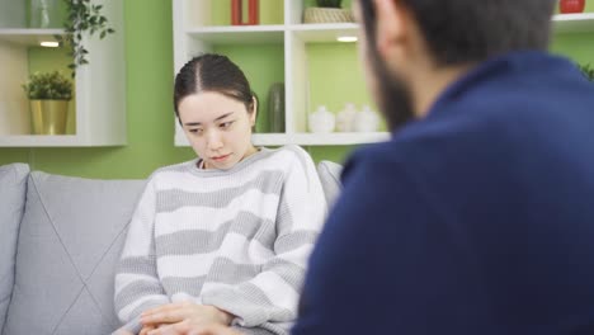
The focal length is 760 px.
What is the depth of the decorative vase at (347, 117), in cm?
281.6
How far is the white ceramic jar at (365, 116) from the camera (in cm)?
273.8
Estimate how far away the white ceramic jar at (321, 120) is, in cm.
279.1
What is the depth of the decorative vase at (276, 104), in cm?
284.6
